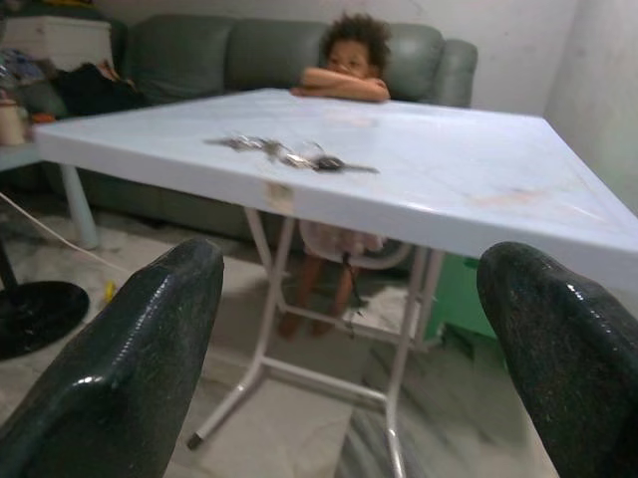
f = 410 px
Guess how far the spot at (609,230) is from the lens.
~0.377 meters

Can you tell how far the keys is from the camera?
~0.489 meters

In terms of distance to the camera, which is greater: the spot at (399,449) or the spot at (350,16)?
the spot at (350,16)

